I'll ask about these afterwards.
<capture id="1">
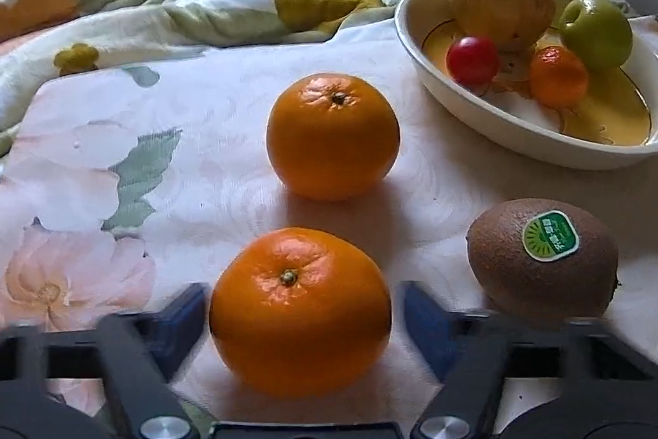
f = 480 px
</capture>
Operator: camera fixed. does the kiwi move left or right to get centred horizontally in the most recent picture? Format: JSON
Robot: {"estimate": "left"}
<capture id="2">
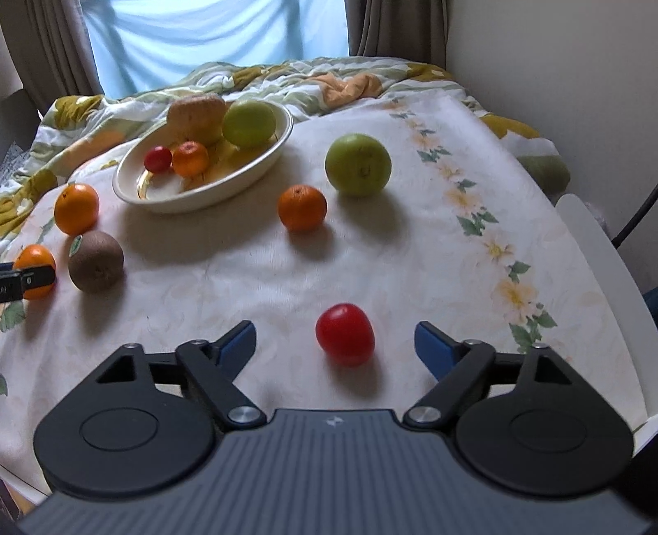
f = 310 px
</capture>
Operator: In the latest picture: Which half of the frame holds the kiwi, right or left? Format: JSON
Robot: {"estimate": "left"}
